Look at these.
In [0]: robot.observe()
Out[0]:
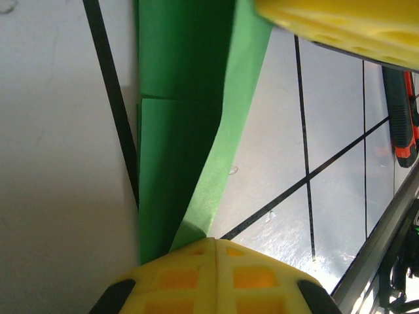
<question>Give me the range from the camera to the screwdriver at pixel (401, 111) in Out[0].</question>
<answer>246 millimeters.</answer>
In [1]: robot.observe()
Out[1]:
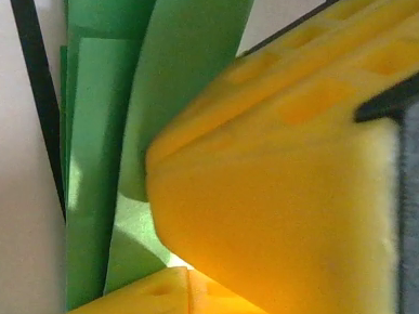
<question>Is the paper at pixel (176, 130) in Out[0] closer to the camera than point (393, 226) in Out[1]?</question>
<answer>No.</answer>
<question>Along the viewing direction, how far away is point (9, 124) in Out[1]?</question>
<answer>66 millimeters.</answer>
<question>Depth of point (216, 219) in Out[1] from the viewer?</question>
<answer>64 millimeters.</answer>
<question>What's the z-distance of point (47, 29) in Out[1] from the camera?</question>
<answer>69 millimeters.</answer>
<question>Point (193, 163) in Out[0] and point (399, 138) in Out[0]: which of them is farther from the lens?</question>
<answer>Point (399, 138) in Out[0].</answer>
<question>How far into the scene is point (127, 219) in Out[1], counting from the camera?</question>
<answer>76 millimeters.</answer>
